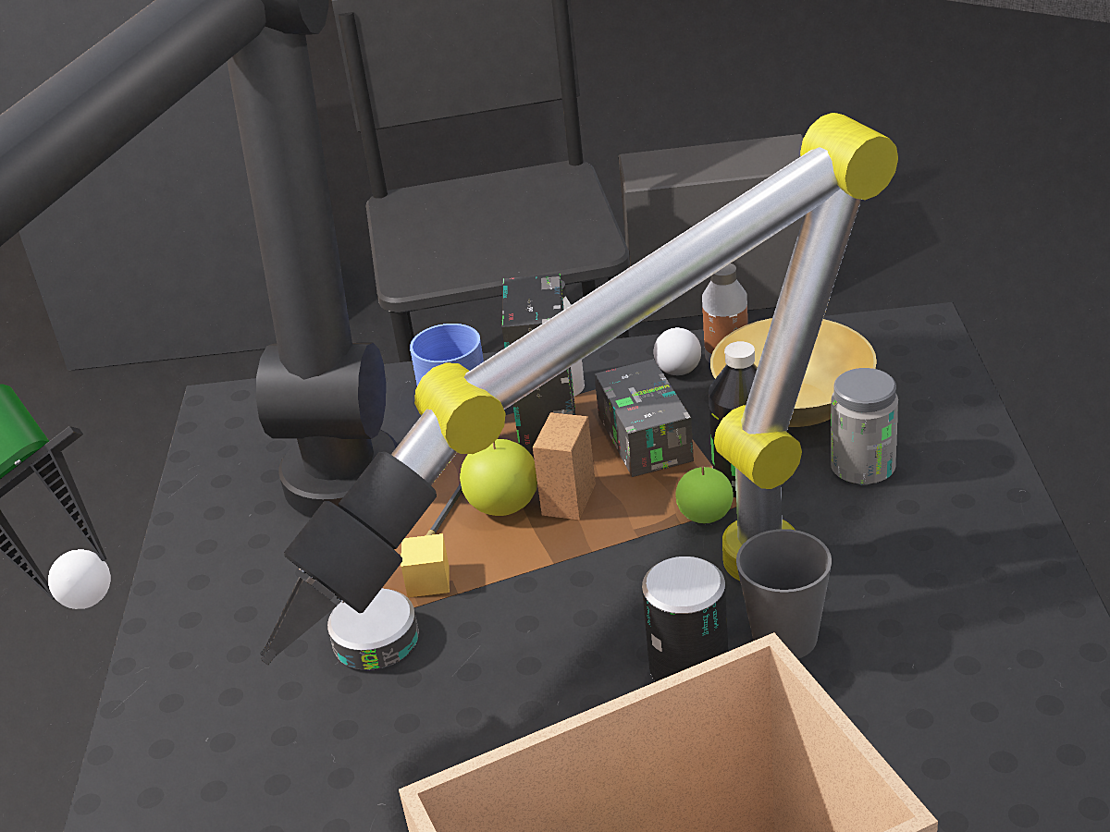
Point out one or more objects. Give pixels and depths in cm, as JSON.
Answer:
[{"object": "ball", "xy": [79, 579], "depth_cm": 105.9}, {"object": "pencil", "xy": [445, 511], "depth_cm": 160.8}]

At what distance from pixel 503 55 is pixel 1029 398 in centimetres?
119.6

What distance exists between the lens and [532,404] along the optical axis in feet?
5.345

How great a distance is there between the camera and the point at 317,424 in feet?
5.154

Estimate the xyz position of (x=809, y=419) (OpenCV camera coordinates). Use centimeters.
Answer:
(27.7, 0.4, 162.6)

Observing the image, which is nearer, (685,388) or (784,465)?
(784,465)

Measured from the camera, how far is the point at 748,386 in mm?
1518

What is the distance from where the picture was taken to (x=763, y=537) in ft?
4.562

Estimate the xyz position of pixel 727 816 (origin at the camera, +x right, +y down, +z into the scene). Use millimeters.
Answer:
(137, 319, 1190)

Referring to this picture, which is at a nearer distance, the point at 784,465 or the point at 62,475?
the point at 62,475

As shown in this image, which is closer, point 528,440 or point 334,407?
point 334,407

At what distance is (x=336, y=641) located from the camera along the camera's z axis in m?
1.427

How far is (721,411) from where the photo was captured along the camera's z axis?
5.026ft

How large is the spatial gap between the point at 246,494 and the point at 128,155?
1561mm

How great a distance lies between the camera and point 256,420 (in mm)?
1800

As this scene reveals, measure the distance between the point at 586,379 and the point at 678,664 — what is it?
1.749 feet

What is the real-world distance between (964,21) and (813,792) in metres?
3.712

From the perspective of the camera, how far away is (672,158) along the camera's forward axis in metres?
3.148
